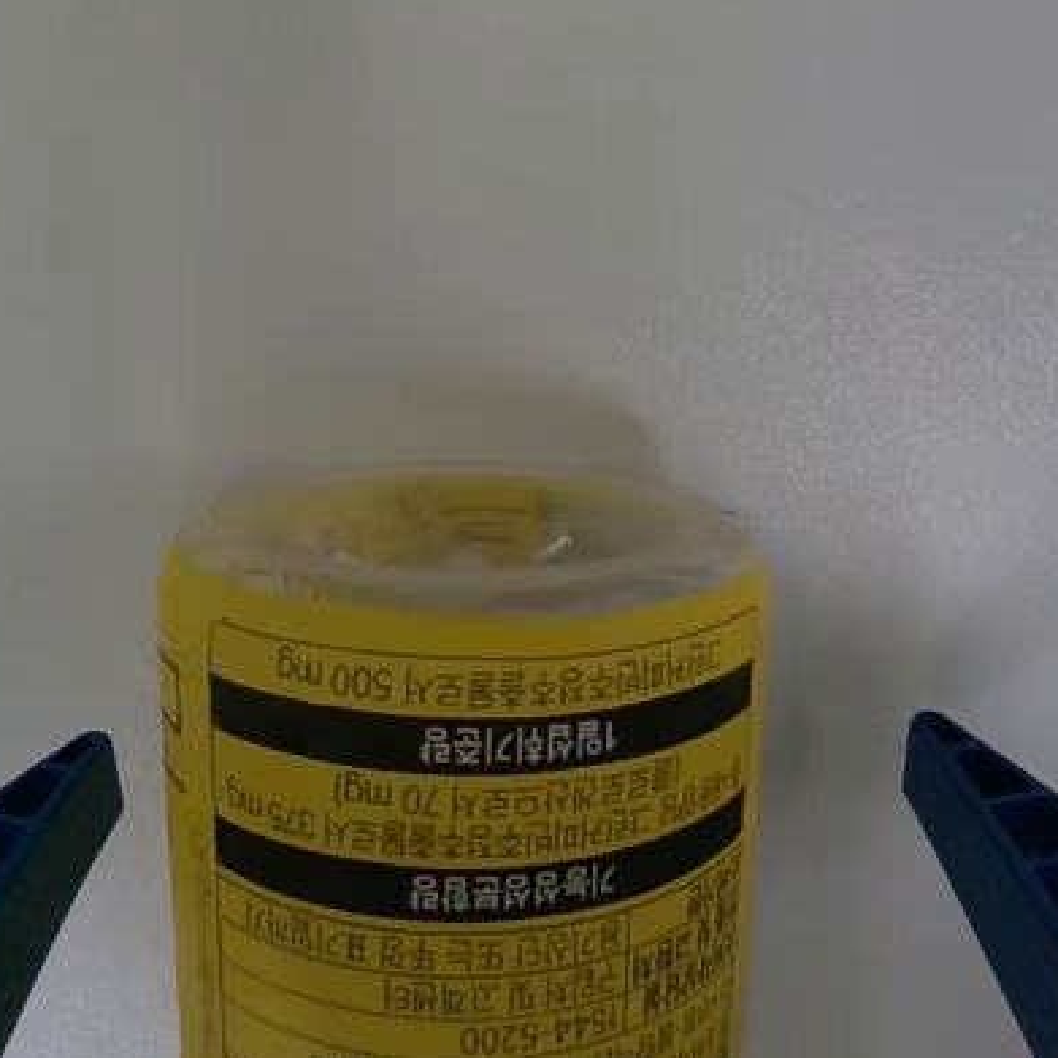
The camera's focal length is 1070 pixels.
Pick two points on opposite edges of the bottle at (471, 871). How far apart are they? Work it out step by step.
True size ≈ 5.8 cm
Edge pixels: (171, 871), (753, 871)
Size in the image = 753 − 171 = 582 px
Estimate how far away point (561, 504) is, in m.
0.14
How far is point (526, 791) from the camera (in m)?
0.09
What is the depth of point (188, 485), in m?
0.15
